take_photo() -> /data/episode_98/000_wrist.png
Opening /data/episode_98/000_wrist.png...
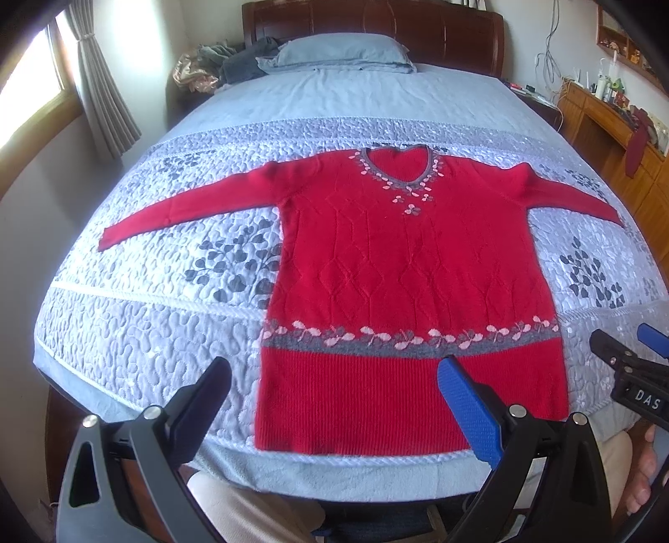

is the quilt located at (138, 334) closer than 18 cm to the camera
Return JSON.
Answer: {"answer": false}
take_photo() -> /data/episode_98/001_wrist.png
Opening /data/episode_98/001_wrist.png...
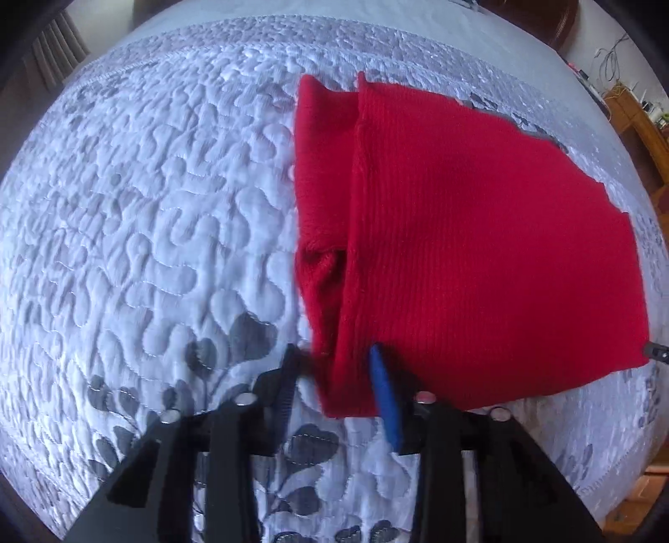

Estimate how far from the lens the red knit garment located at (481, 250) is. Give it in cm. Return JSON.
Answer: {"answer_cm": 13.4}
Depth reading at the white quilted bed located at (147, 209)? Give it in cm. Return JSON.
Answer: {"answer_cm": 13.4}
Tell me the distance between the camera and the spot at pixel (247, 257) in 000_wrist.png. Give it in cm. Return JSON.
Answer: {"answer_cm": 36.0}
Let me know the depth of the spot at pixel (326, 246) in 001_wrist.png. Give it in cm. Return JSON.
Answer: {"answer_cm": 12.7}
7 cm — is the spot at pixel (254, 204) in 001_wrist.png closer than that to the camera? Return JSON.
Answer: {"answer": false}
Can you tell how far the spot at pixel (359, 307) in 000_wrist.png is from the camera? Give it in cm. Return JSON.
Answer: {"answer_cm": 30.1}
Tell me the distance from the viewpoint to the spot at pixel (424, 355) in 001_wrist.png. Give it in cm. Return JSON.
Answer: {"answer_cm": 11.9}
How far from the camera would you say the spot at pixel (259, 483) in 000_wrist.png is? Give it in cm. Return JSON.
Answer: {"answer_cm": 21.6}
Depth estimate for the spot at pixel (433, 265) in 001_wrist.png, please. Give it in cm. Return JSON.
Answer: {"answer_cm": 12.8}
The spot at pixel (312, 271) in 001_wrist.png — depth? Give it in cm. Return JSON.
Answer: {"answer_cm": 12.7}
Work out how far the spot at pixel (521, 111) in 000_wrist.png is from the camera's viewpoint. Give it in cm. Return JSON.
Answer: {"answer_cm": 75.4}
